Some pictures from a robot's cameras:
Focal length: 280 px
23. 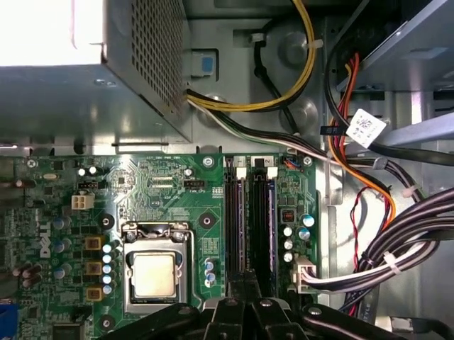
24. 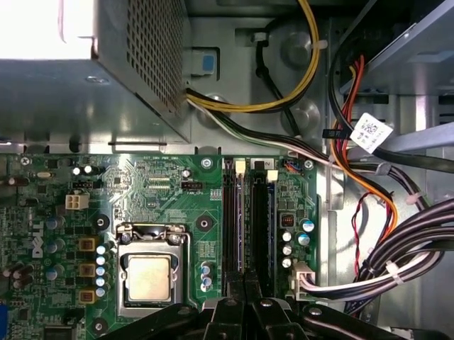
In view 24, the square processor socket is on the left.
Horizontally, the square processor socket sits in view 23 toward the left.
